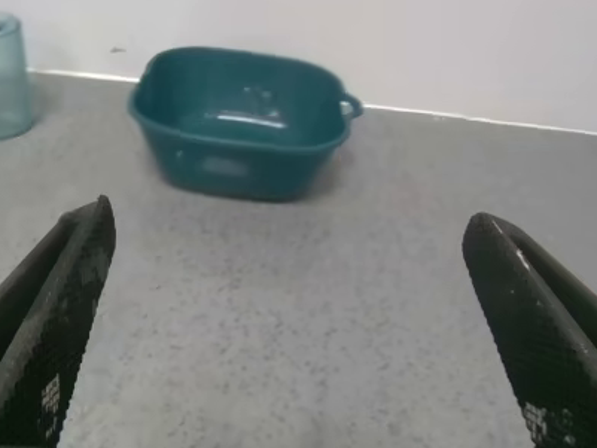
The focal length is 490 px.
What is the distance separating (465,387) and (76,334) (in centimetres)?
32.0

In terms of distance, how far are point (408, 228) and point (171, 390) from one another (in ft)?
0.935

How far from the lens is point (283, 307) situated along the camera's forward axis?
1.246 ft

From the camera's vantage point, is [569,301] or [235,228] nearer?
[569,301]

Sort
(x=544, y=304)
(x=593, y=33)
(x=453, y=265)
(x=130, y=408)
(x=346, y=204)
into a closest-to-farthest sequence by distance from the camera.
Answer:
(x=544, y=304) → (x=130, y=408) → (x=453, y=265) → (x=346, y=204) → (x=593, y=33)

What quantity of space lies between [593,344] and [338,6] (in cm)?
60.6

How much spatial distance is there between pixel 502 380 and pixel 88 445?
28.7 centimetres

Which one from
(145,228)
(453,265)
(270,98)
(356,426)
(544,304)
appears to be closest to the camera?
(544,304)

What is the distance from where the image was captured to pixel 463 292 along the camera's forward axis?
430 millimetres

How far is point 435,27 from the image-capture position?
645 millimetres

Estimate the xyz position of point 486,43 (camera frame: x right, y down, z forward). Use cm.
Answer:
(24.1, -23.3, 66.2)

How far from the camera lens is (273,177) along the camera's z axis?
0.447m

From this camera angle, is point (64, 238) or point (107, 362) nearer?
point (64, 238)

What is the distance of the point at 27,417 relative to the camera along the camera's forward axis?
7.1 cm

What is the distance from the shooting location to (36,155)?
480 mm

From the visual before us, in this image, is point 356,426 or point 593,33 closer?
point 356,426

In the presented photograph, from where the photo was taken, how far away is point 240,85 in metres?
0.575

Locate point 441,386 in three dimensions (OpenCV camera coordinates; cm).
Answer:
(10.0, 11.5, 34.7)

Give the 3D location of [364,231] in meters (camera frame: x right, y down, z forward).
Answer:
(0.061, 0.008, 0.473)

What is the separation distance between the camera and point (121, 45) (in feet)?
2.051

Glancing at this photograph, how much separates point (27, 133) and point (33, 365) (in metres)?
0.520

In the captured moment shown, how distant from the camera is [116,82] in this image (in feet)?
2.111

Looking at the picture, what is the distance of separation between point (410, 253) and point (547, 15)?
40.1 centimetres
